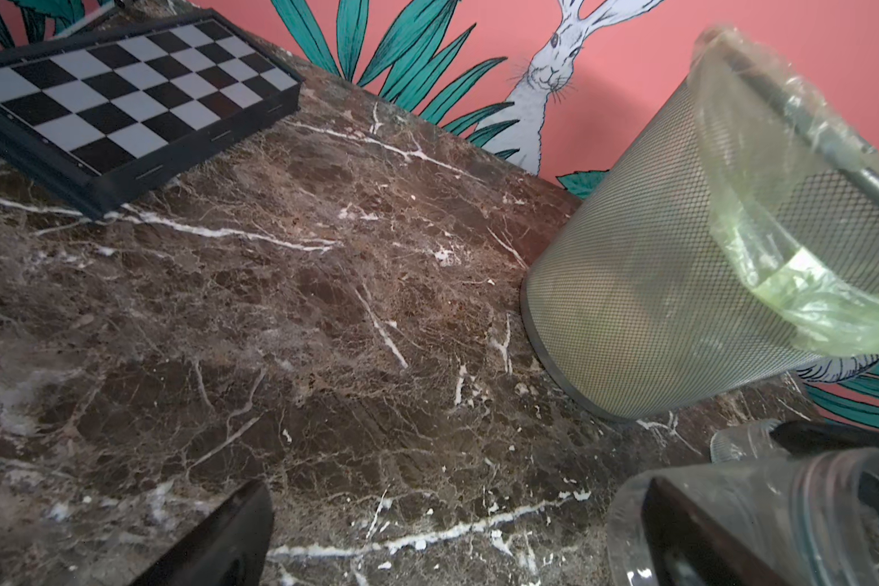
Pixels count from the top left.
**Please say whether the checkered board @ (106, 108) lies to the right of the robot's hand. Return a boolean.**
false

**How far in the gripper's pointing direction does the checkered board @ (106, 108) lie beyond the fingertips? Reply in plain English.**
About 10.3 in along the axis.

**Report the checkered board @ (106, 108)'s offset above or below the gripper's aim line in the tool frame. Reply in plain English.**
Should be 2.7 in up.

